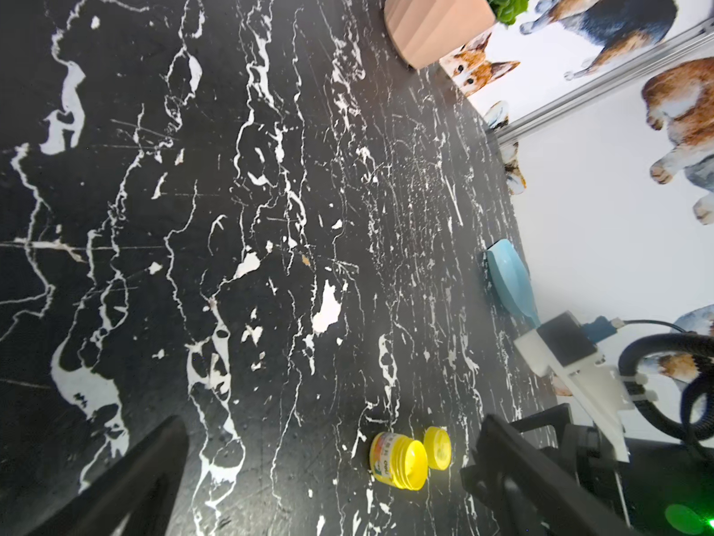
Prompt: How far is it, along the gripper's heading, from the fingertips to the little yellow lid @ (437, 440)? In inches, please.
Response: 4.6 inches

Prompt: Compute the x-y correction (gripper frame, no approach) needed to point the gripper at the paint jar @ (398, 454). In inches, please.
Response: 1.8 inches to the right, 5.0 inches down

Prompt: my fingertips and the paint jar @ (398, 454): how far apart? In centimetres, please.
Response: 15.2 centimetres

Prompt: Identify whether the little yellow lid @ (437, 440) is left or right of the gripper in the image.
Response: Right

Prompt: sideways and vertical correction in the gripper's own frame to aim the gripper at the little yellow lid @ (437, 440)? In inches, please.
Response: 3.8 inches to the right, 7.0 inches down

